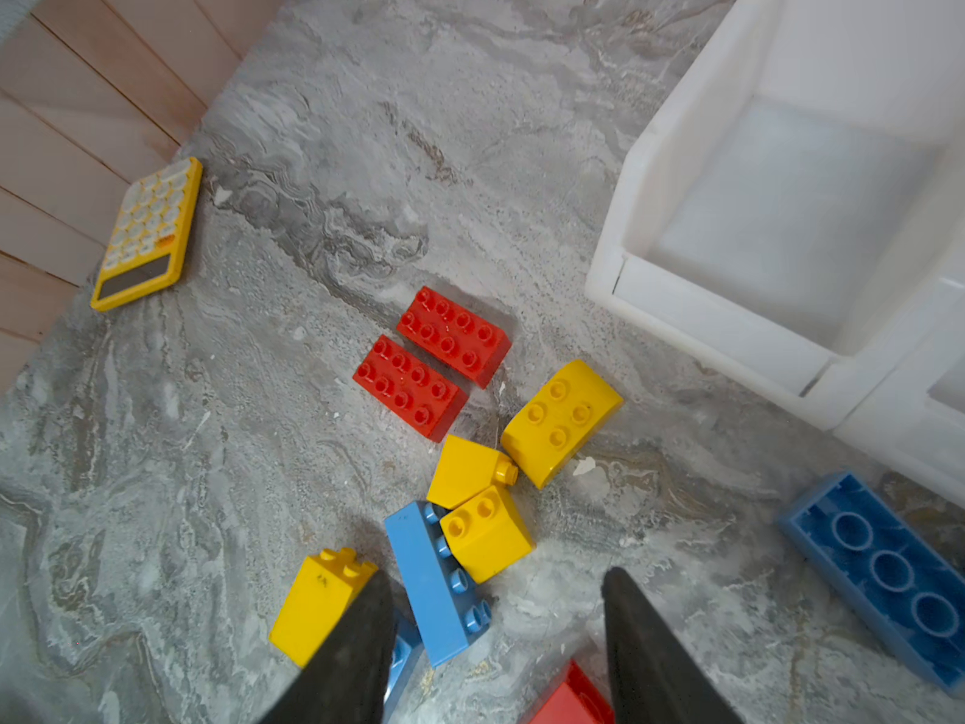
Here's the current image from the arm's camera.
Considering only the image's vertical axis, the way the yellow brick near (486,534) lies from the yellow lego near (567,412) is down.
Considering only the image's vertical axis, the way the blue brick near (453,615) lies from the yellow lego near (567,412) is down.
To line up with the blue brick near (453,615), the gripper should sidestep left.
